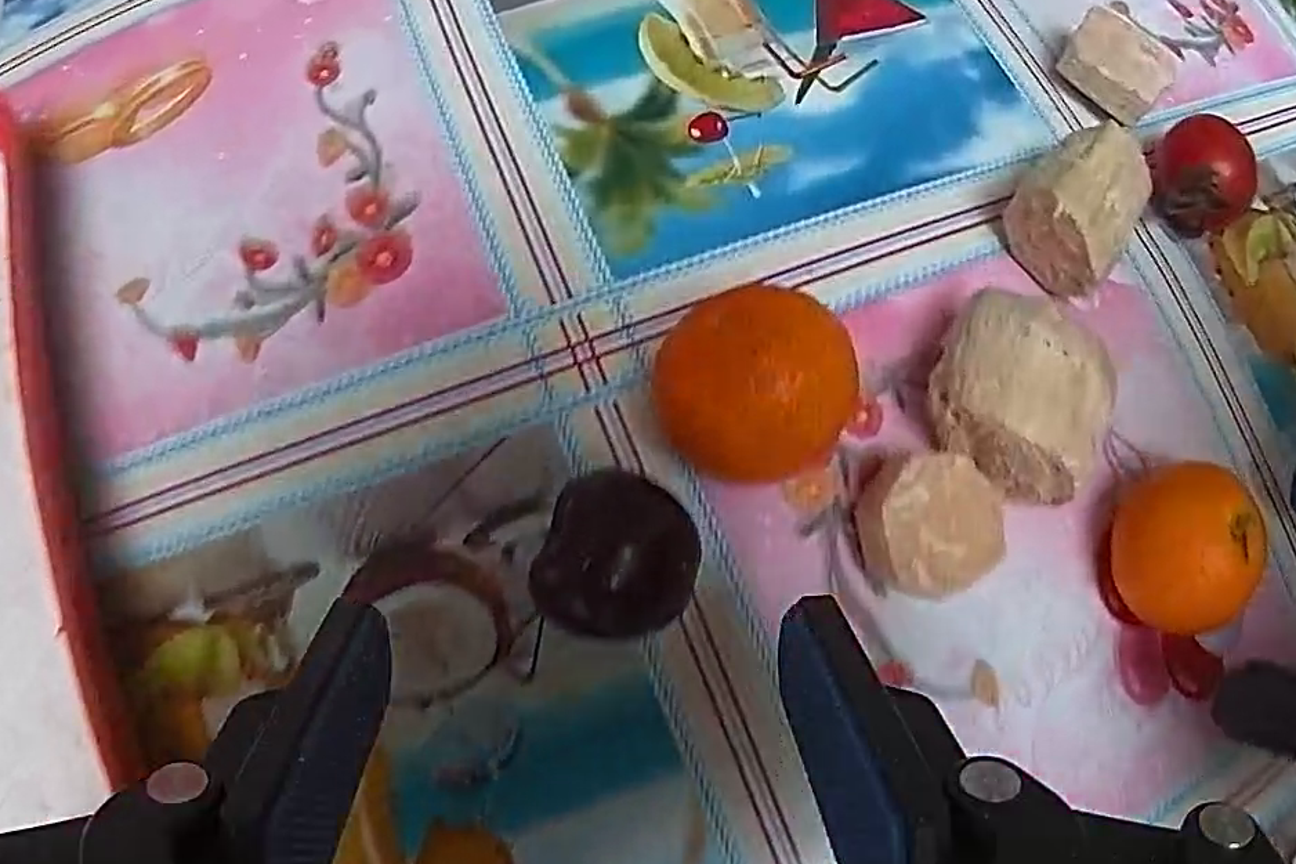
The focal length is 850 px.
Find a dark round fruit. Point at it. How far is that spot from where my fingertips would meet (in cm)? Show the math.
Where the fingertips would meet: at (581, 616), depth: about 13.1 cm
Dark round fruit: at (621, 557), depth: about 13.2 cm
Ahead = object depth - fingertip depth = 13.2 - 13.1 = 0.1 cm
Right of the fingertips: about 0.6 cm
Down from the fingertips: about -0.9 cm
Straight-line distance = sqrt(ahead^2 + right^2 + down^2) = sqrt(0.1^2 + 0.6^2 + (-0.9)^2) = 1.1 cm
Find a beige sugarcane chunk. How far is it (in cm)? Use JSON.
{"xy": [1020, 382], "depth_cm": 13.3}
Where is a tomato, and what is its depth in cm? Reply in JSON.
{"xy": [1204, 163], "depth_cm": 15.9}
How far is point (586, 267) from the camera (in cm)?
17.4
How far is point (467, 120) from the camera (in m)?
0.187
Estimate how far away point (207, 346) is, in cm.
16.9
